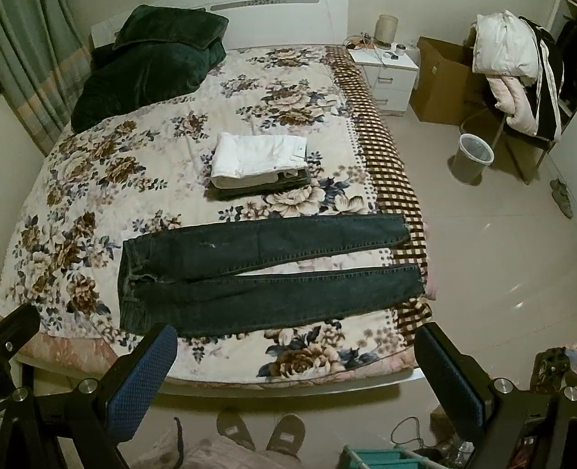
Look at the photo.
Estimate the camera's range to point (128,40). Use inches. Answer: around 47 inches
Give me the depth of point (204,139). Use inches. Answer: around 43 inches
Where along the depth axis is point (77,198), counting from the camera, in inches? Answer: around 38 inches
